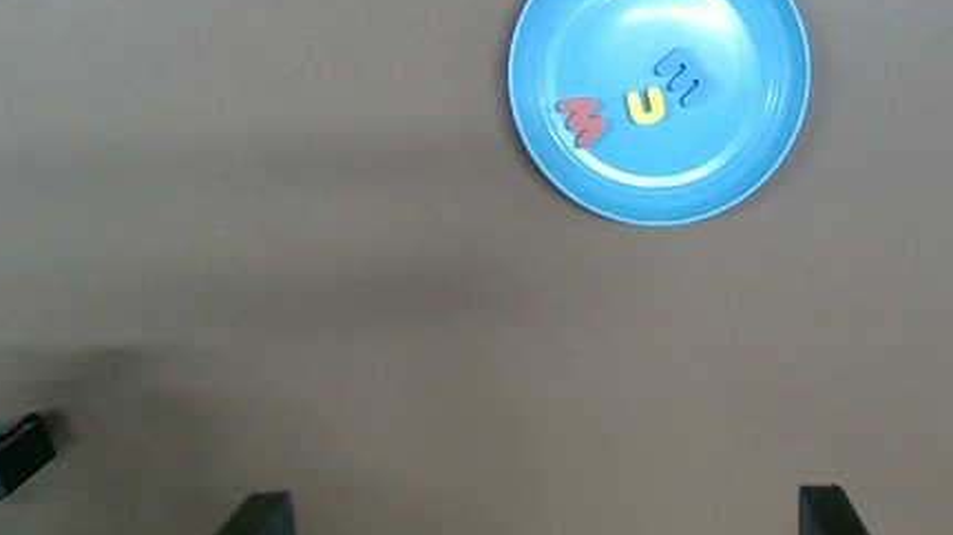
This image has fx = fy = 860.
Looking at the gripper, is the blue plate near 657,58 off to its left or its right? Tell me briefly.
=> Right, no doubt.
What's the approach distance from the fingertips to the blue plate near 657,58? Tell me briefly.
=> 16.7 inches in the pointing direction.
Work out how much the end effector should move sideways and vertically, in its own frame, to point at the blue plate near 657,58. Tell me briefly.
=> Go 1.9 inches right and 3.9 inches up.
